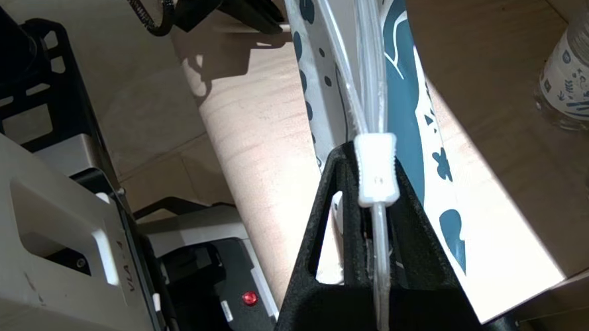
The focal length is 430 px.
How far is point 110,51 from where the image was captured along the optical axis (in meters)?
1.56

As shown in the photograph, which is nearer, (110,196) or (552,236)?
(552,236)

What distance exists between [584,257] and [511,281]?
60 mm

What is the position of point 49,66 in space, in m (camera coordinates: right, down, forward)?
(-0.332, -0.135, 0.603)

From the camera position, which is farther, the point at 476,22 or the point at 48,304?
the point at 476,22

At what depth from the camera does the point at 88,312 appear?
34.5 cm

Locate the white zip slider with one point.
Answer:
(377, 170)

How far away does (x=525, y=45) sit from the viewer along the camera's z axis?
39.0 centimetres

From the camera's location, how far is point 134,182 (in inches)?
52.25

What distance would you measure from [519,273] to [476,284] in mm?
35

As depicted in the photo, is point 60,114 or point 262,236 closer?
point 262,236

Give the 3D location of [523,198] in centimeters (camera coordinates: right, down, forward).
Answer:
(18.8, 2.7, 33.3)

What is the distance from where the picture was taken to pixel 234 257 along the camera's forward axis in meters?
0.90

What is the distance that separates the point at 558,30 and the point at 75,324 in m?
0.49

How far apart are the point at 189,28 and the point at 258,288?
0.60m

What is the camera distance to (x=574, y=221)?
319mm

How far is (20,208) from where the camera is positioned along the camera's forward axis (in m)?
0.35

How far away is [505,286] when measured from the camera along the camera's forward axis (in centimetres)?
30.9
